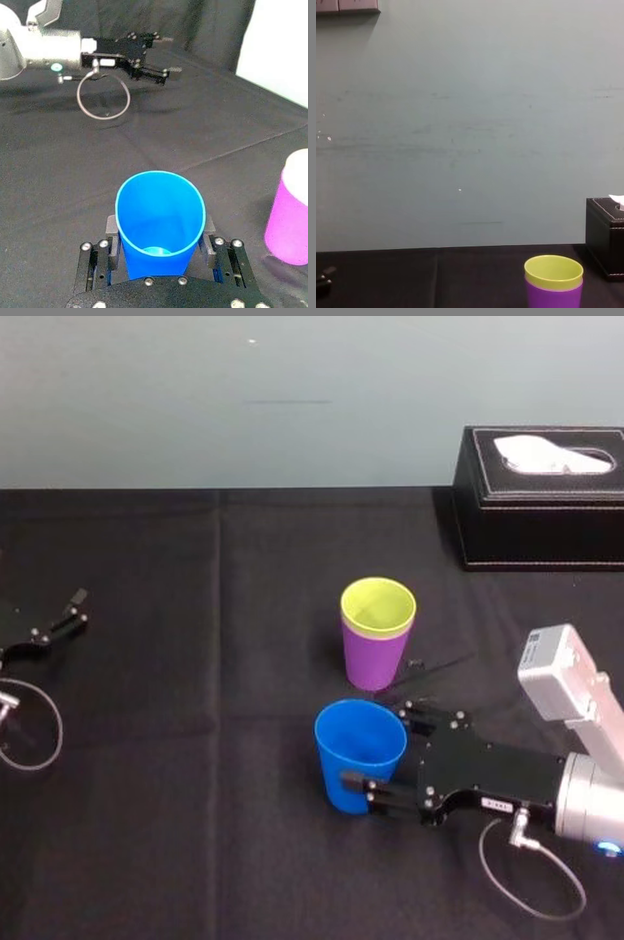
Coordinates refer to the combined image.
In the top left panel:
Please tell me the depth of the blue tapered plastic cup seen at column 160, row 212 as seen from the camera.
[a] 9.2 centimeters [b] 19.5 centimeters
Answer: [b]
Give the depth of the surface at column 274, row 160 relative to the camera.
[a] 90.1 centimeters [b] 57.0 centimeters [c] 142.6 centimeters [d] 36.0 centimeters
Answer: [d]
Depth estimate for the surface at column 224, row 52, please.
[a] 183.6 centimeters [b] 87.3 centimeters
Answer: [b]
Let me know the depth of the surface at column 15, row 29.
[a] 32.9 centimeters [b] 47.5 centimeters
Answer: [a]
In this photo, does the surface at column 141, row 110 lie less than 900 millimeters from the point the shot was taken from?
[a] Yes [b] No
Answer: [a]
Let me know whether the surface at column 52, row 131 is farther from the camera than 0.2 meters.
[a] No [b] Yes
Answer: [b]
